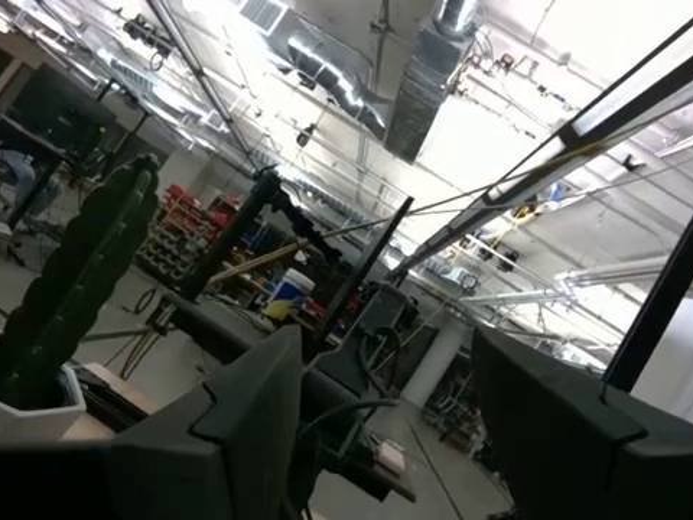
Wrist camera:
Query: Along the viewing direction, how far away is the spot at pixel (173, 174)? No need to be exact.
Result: 432 centimetres.
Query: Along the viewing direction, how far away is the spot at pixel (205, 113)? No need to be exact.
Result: 452 centimetres.
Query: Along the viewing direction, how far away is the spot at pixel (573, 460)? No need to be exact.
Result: 7 centimetres.
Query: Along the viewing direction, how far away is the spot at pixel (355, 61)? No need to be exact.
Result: 337 centimetres.
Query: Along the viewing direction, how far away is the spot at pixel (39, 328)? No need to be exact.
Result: 39 centimetres.
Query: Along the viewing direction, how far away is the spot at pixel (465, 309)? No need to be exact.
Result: 465 centimetres.
